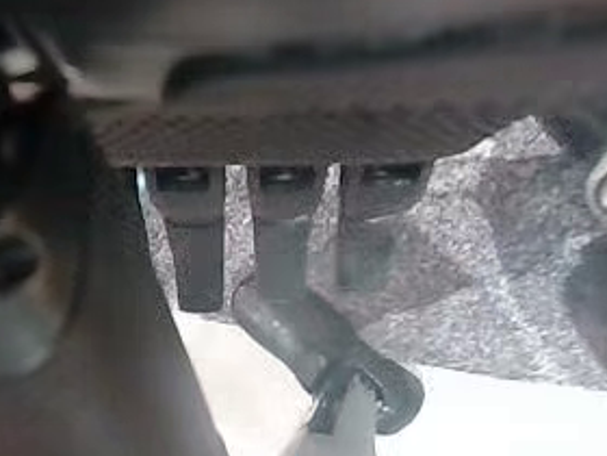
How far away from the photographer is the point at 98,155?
68 millimetres

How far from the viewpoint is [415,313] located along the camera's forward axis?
663mm

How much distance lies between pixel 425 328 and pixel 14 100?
2.070 feet

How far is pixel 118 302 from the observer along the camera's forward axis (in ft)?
0.220

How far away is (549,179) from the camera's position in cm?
59.6

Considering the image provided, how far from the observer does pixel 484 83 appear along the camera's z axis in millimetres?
66

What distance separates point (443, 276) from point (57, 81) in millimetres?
606

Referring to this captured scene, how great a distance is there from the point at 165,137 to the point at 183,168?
0.016 m

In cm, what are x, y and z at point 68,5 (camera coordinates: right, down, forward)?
(-1.9, -1.8, 5.6)

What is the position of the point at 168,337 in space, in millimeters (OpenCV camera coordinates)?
(-16, 13, 76)

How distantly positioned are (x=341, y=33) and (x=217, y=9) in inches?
0.42

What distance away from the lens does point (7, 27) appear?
57 mm

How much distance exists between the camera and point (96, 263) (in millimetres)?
65

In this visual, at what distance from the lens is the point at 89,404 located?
0.064m

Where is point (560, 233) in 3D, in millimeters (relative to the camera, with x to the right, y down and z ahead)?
(216, 8, 601)

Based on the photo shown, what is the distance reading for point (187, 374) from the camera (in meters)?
0.080

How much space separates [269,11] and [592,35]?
0.089ft
